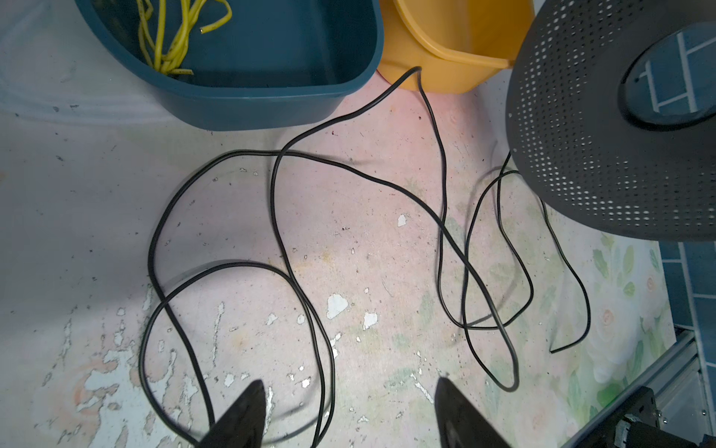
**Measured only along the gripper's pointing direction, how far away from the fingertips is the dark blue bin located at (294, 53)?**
0.198 metres

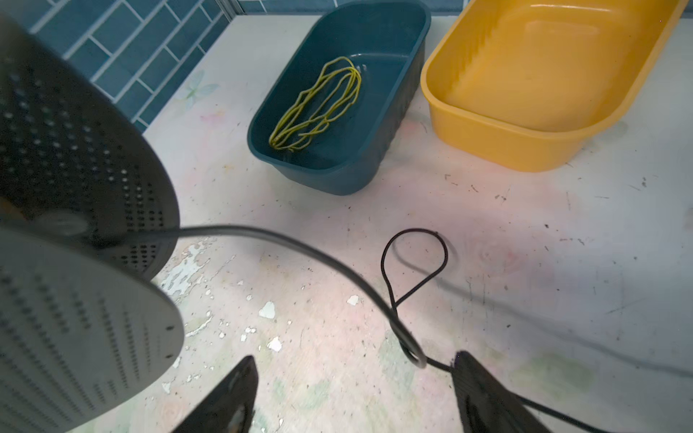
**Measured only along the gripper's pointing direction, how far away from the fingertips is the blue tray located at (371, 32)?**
0.360 metres

